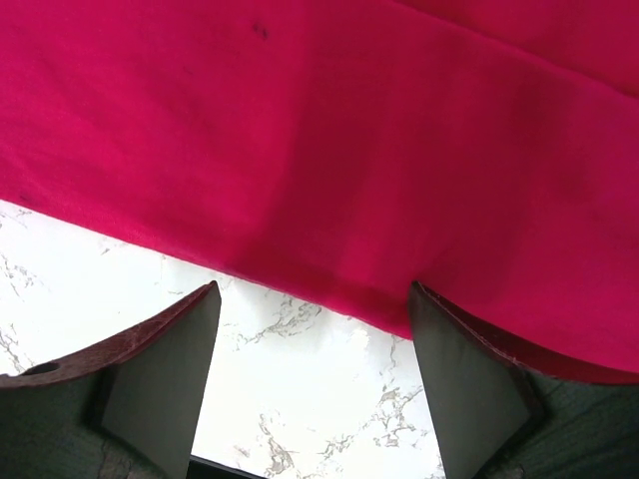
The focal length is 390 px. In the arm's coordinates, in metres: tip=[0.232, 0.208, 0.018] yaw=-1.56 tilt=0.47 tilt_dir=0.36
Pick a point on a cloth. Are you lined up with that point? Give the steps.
Cloth: at (329, 152)
Going straight down, the gripper lands at: (316, 285)
Error right in the picture ≈ 0.006 m
Error up in the picture ≈ 0.053 m
Picture right, in the arm's axes = (cos(yaw), sin(yaw)) = (cos(-1.56), sin(-1.56)) = (0.011, -1.000)
Picture up, in the arm's axes = (-sin(yaw), cos(yaw)) = (1.000, 0.011)
Move = error right · picture right + error up · picture up = 0.006 · (0.011, -1.000) + 0.053 · (1.000, 0.011) = (0.053, -0.005) m
New position = tip + move = (0.232, 0.208) + (0.053, -0.005) = (0.285, 0.203) m
Length of the move = √(0.053² + (-0.005)²) = 0.053 m
Lined up (within 0.02 m)? 0.053 ≥ 0.02, so no
